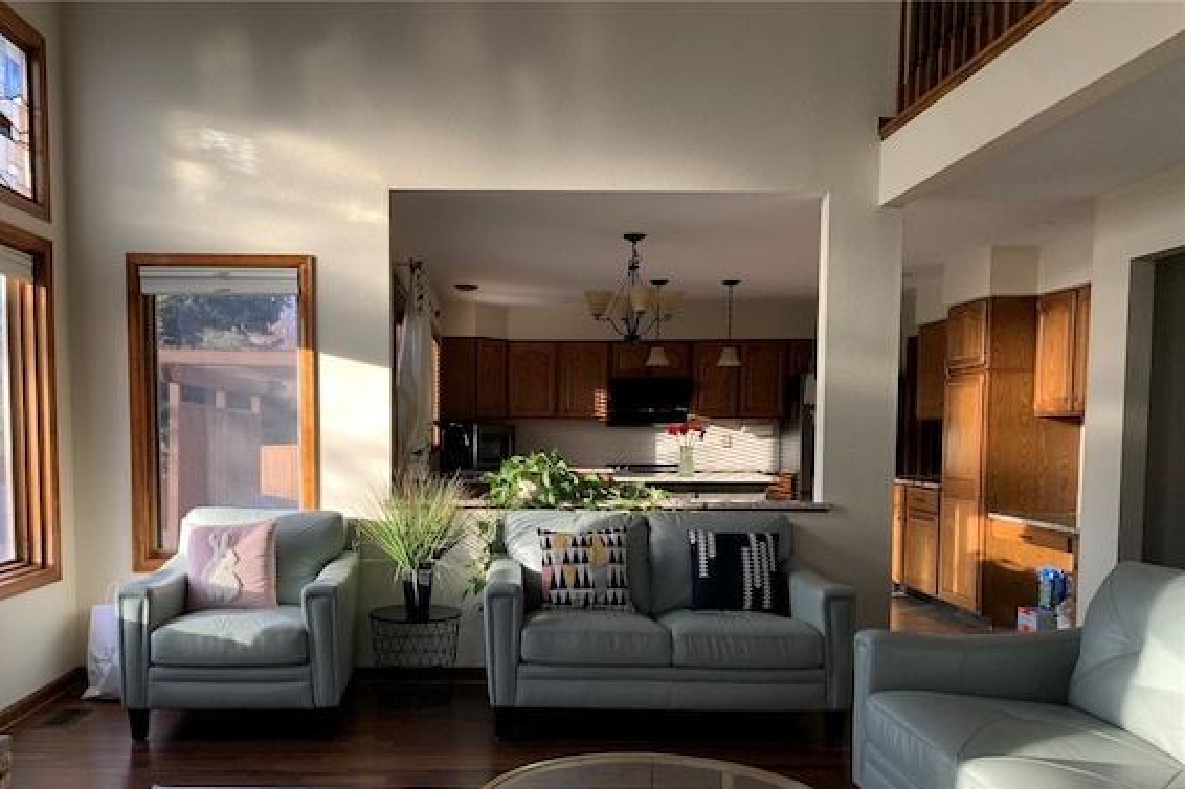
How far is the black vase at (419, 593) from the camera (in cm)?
421.5
